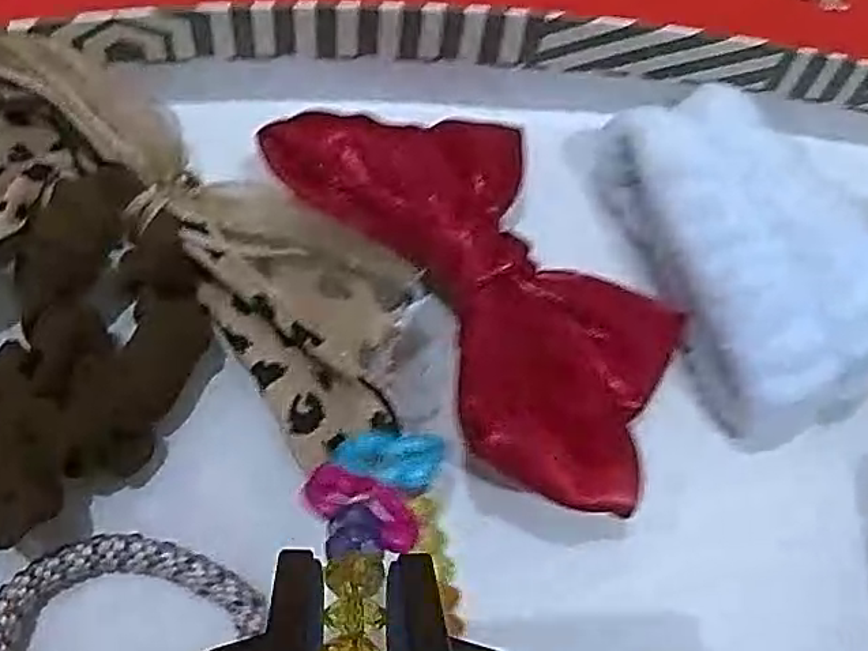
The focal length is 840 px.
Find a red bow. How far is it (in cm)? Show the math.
Position in the image: (566, 356)
Edges: (336, 113), (635, 448)
Apparent span = √((635 − 336)² + (448 − 113)²) = 449 px
True span ≈ 9.9 cm
Distance from the camera = focal length × true span ÷ apparent span = 840 × 9.9 ÷ 449 = 18.5 cm
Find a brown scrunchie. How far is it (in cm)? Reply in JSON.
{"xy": [67, 405], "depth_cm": 16.7}
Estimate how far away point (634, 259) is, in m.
0.204
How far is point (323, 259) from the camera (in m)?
0.176
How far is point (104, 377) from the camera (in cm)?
17.3
